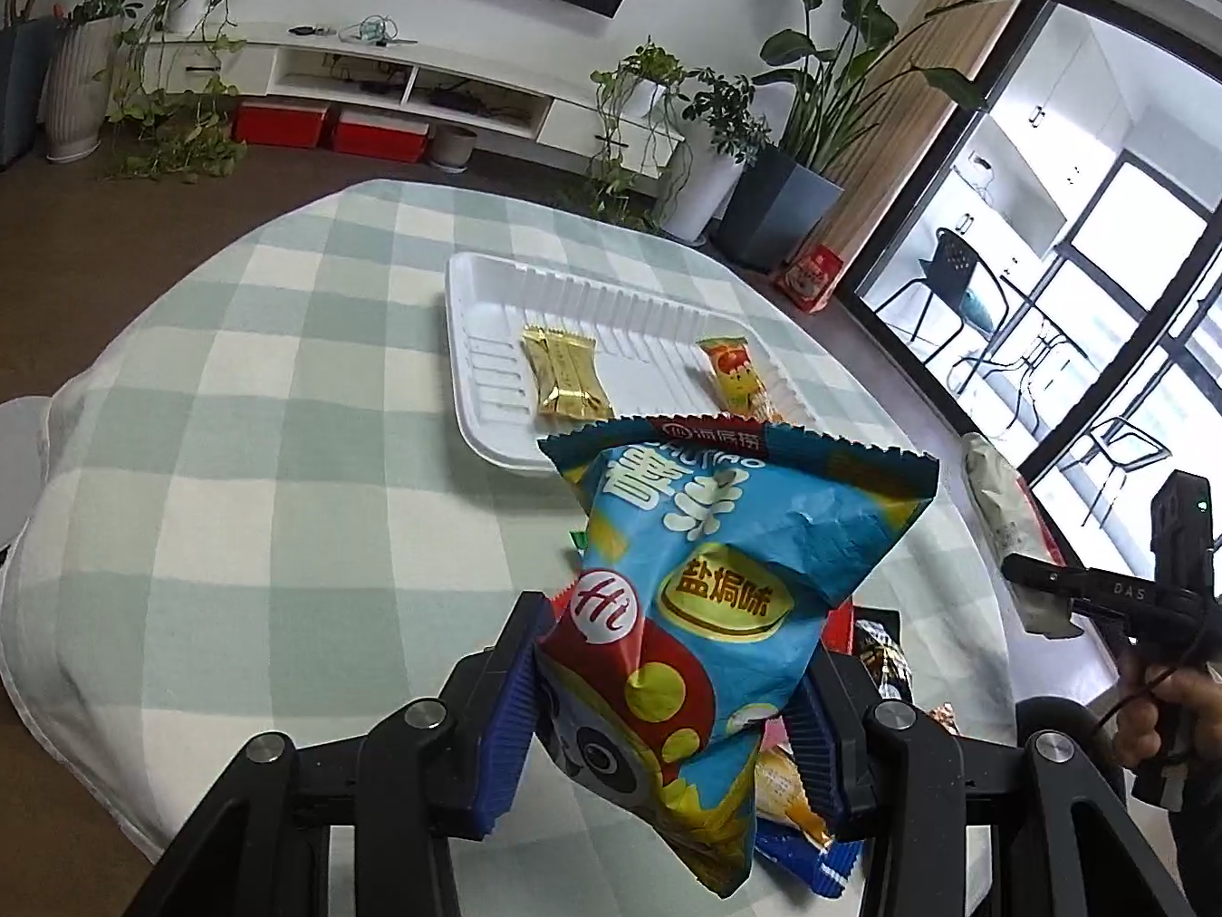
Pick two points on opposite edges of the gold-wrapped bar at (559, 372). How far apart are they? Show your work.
Real span ≈ 4.2 cm
Opposite edges: (534, 378), (594, 365)
Span in pixels = √((594 − 534)² + (378 − 365)²) = 61 px
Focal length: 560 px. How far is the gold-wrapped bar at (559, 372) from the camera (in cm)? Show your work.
Distance from the camera = focal length × real span / span in pixels = 560 × 4.2 / 61 = 38.6 cm
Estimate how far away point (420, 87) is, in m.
1.740
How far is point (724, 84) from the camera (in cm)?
206.2
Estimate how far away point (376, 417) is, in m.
0.285
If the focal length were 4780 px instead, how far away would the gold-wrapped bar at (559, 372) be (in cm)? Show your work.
Distance from the camera = focal length × real span / span in pixels = 4780 × 4.2 / 61 = 329.1 cm
